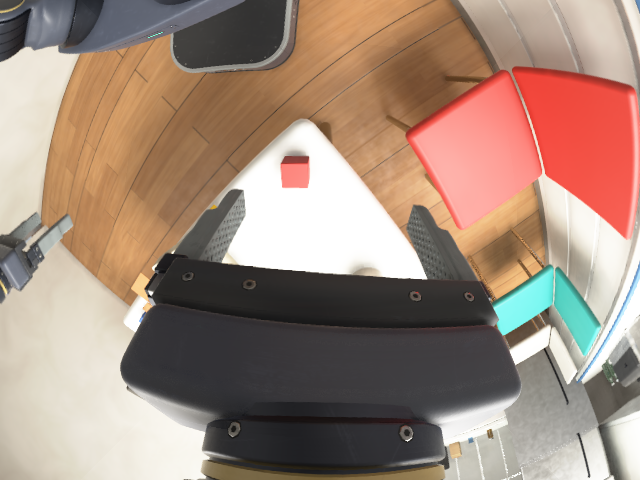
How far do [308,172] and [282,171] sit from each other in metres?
0.04

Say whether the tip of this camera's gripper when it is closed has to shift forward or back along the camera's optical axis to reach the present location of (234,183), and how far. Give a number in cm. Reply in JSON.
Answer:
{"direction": "forward", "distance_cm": 30.3}

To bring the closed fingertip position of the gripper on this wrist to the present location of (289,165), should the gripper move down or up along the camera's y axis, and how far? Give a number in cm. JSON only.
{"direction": "up", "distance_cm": 9.9}

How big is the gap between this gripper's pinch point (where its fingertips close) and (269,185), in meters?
0.32

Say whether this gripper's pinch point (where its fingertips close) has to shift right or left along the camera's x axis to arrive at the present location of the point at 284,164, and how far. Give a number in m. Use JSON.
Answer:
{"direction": "left", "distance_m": 0.062}

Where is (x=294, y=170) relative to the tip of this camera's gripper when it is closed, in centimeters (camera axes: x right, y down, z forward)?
(-4.7, -9.2, 23.2)

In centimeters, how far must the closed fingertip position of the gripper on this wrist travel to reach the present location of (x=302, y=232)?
35.7

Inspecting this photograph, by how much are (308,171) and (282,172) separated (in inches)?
1.69

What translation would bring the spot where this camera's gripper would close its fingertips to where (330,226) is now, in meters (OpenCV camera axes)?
(0.016, -0.007, 0.344)

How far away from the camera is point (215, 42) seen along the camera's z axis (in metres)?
0.66

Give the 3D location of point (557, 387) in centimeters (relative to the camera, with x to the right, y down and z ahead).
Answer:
(215.7, 134.0, 125.7)

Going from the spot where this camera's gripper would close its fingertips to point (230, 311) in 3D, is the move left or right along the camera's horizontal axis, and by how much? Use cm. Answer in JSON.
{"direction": "left", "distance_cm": 3.0}

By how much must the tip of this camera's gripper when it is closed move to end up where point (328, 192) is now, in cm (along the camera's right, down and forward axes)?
(1.0, -6.8, 30.1)

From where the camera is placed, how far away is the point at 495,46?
2.145ft

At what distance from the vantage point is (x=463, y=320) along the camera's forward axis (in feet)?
0.21

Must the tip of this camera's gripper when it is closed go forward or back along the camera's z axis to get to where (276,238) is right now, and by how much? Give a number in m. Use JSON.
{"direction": "forward", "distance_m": 0.365}

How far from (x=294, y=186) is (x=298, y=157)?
0.173ft

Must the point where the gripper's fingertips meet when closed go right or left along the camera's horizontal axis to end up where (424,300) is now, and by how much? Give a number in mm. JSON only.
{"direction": "right", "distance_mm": 27}

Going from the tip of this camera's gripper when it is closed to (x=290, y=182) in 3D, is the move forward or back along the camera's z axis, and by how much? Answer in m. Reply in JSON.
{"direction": "forward", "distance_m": 0.244}

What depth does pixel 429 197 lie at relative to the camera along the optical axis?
1270mm
